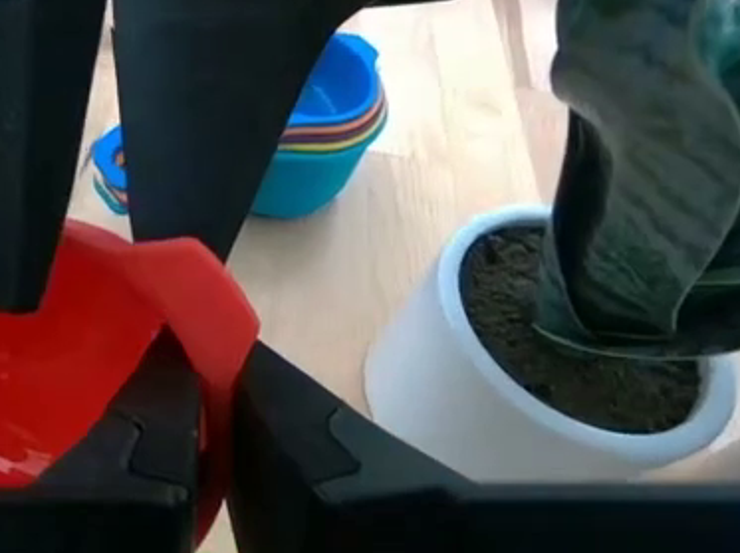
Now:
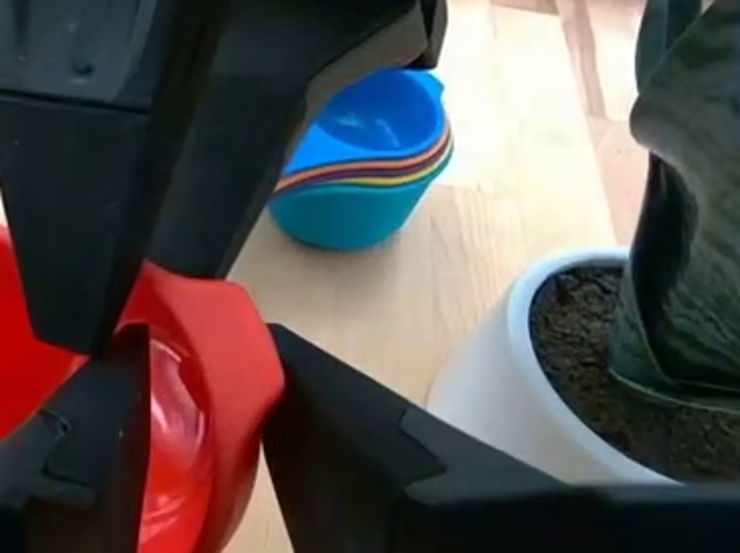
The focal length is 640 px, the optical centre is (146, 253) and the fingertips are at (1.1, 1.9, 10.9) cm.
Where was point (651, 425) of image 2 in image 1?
[571, 375]
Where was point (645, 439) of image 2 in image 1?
[566, 389]
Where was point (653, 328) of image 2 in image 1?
[573, 282]
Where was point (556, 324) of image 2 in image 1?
[484, 282]
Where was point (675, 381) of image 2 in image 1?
[592, 332]
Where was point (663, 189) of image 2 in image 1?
[581, 145]
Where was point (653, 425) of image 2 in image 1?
[573, 375]
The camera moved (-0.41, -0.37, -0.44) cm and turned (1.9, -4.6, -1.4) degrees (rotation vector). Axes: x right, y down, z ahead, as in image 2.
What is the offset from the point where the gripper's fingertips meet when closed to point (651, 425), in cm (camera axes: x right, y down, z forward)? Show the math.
Match in image 1: (571, 375)
Lens distortion: small
Without the rotation = (571, 375) rotated by (-1.9, 4.6, 1.4) degrees = (649, 417)
Shift in y = 417 - 425 = -8 px, too small to triangulate
Depth ≈ 19.6 cm
Right of the camera ≈ 15.7 cm
Down from the camera ≈ 5.3 cm
Offset = (right, down, depth) - fingertips = (15.7, 5.3, 19.6) - (1.1, 1.9, 10.9) = (14.6, 3.4, 8.7) cm
Between the fingers? no
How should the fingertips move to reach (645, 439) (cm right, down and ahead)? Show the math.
Match in image 1: (566, 389)
Lens distortion: small
Without the rotation = (566, 389) rotated by (-1.9, 4.6, 1.4) degrees = (644, 432)
Shift in y = 432 - 439 = -7 px, too small to triangulate
Depth ≈ 19.3 cm
Right of the camera ≈ 15.3 cm
Down from the camera ≈ 5.7 cm
Offset = (right, down, depth) - fingertips = (15.3, 5.7, 19.3) - (1.1, 1.9, 10.9) = (14.2, 3.8, 8.4) cm
Between the fingers? no
